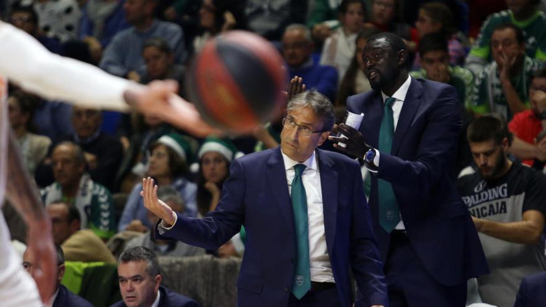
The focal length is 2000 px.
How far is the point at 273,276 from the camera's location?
9.87 meters

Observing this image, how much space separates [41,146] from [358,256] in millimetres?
9663

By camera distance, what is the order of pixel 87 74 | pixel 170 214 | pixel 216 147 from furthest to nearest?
1. pixel 216 147
2. pixel 170 214
3. pixel 87 74

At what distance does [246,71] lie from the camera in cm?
605

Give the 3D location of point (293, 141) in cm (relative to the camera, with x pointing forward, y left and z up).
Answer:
(1003, -10, 6)

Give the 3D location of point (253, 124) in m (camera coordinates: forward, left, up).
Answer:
(5.93, 0.06, 0.09)

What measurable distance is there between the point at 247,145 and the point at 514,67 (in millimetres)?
2866

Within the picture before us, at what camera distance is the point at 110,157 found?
18984mm

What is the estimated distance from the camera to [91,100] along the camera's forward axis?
225 inches

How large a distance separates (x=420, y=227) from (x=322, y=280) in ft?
3.27

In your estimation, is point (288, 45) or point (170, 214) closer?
point (170, 214)

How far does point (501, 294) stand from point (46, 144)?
304 inches

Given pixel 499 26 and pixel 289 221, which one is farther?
pixel 499 26

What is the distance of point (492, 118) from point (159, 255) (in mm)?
2948

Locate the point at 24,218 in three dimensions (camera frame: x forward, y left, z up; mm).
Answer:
(6895, 855, -222)

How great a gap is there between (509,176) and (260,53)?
7066 mm

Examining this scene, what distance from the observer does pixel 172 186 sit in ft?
54.3

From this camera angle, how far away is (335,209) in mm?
9969

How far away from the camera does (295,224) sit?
998 cm

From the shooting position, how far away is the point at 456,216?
1076cm

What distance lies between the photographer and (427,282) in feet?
35.2

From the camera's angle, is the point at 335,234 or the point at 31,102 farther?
the point at 31,102

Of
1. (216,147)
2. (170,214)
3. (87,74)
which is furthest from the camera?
(216,147)
